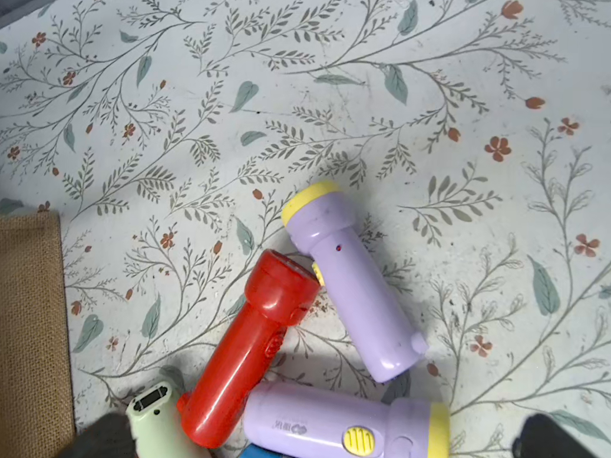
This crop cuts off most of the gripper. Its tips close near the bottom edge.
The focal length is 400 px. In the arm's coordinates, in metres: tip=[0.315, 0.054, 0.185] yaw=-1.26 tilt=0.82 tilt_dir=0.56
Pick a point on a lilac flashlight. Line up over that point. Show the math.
Lilac flashlight: pixel (391, 344)
Going straight down, the gripper lands at: (400, 386)
Offset right in the picture: about -0.001 m
Offset up in the picture: about 0.023 m
Picture right, in the arm's axes = (cos(yaw), sin(yaw)) = (cos(-1.26), sin(-1.26)) = (0.306, -0.952)
Picture up, in the arm's axes = (-sin(yaw), cos(yaw)) = (0.952, 0.306)
Move = offset right * picture right + offset up * picture up = -0.001 * (0.306, -0.952) + 0.023 * (0.952, 0.306) = (0.022, 0.008) m
New position = tip + move = (0.315, 0.054) + (0.022, 0.008) = (0.337, 0.062) m
Distance to move = sqrt(0.022^2 + 0.008^2) = 0.023 m
Lined up before the move (within 0.02 m)? 0.023 >= 0.02, so no
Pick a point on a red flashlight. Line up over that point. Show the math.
Red flashlight: pixel (281, 287)
Going straight down, the gripper lands at: (400, 386)
Offset right in the picture: about -0.068 m
Offset up in the picture: about 0.056 m
Picture right, in the arm's axes = (cos(yaw), sin(yaw)) = (cos(-1.26), sin(-1.26)) = (0.306, -0.952)
Picture up, in the arm's axes = (-sin(yaw), cos(yaw)) = (0.952, 0.306)
Move = offset right * picture right + offset up * picture up = -0.068 * (0.306, -0.952) + 0.056 * (0.952, 0.306) = (0.033, 0.082) m
New position = tip + move = (0.315, 0.054) + (0.033, 0.082) = (0.348, 0.136) m
Distance to move = sqrt(0.033^2 + 0.082^2) = 0.088 m
Lined up before the move (within 0.02 m)? 0.088 >= 0.02, so no
